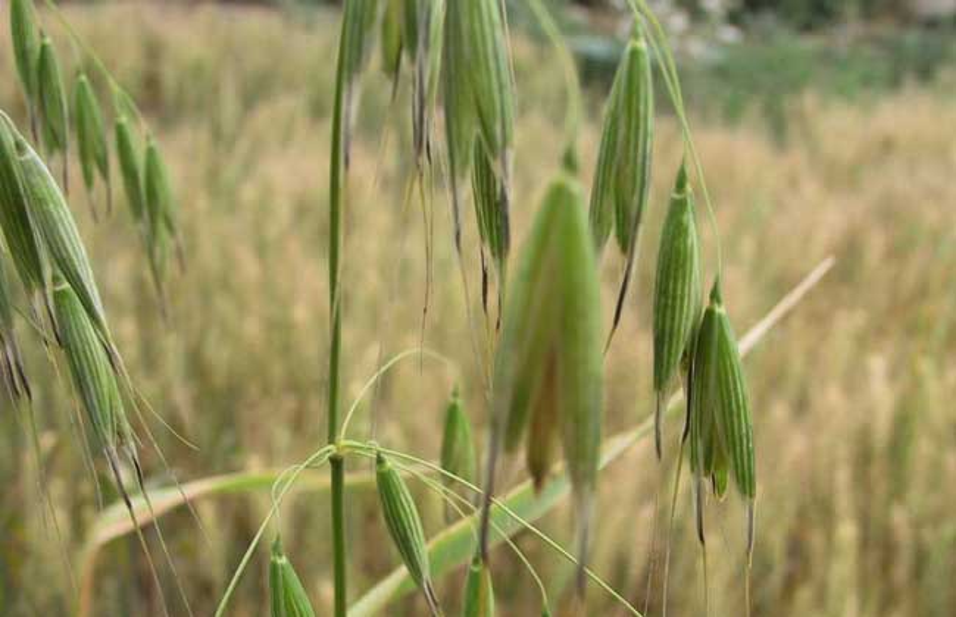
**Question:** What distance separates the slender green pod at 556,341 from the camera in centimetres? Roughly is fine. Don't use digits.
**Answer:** Eleven centimetres

